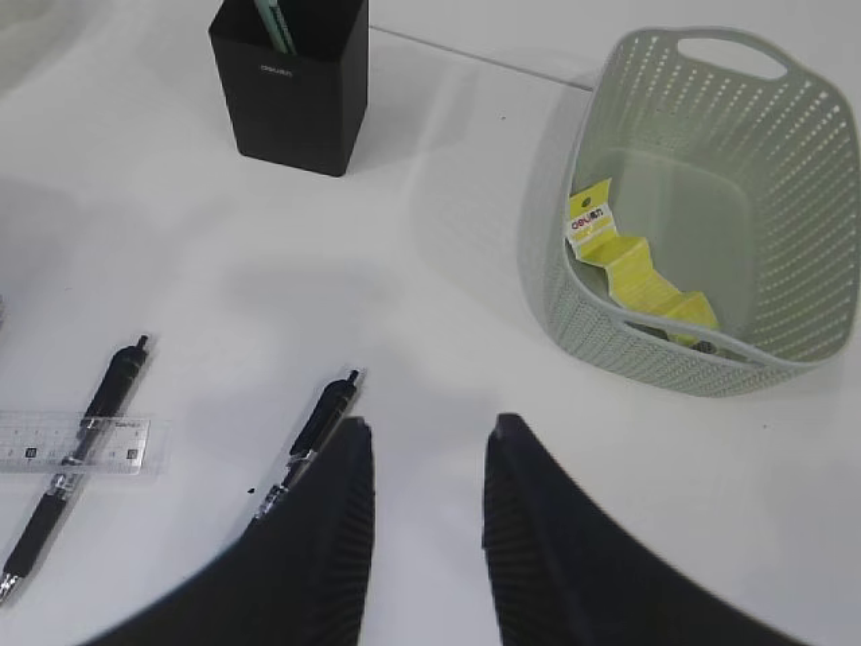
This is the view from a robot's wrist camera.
Prompt: Suppose another picture is butted against this photo's right edge. Is the pen holder at (x=297, y=106) nearer that shared border than the opposite edge?
A: yes
B: no
Response: B: no

Prompt: Rotate the picture 90 degrees anticlockwise: which edge, bottom or top, is the basket at (x=731, y=164) now closer to?
A: top
B: bottom
Response: A: top

